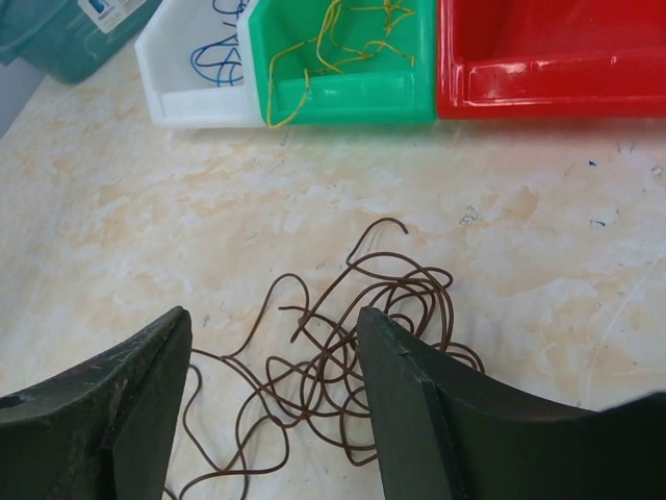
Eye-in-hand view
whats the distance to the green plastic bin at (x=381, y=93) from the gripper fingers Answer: 16 centimeters
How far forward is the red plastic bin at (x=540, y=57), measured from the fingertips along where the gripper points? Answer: 12 centimeters
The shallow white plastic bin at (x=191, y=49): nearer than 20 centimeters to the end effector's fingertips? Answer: Nope
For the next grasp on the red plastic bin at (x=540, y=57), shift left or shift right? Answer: Right
